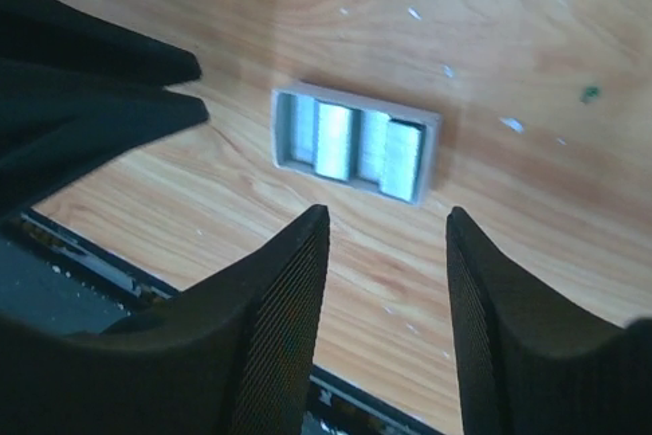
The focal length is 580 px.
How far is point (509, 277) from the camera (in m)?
0.097
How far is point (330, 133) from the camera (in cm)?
19.3
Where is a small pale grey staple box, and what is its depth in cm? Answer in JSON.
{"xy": [353, 138], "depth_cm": 19.3}
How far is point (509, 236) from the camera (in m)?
0.195
